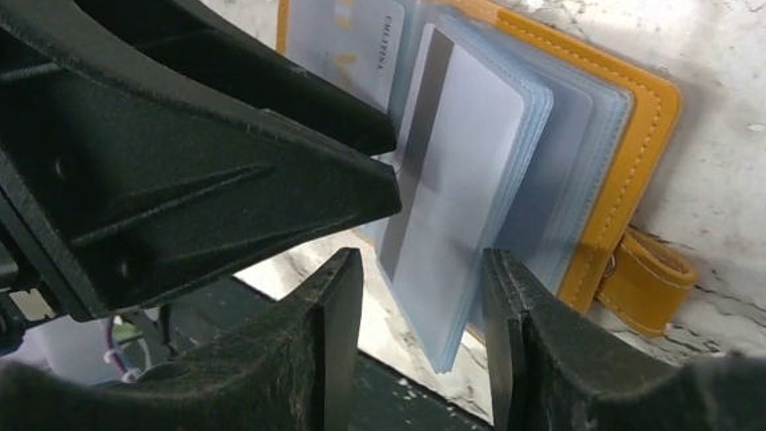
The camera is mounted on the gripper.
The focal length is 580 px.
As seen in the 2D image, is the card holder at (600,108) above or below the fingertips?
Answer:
Above.
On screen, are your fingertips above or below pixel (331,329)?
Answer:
Above.
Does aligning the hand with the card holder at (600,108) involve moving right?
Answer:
Yes.
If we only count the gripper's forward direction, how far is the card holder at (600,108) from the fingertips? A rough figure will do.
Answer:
2cm.
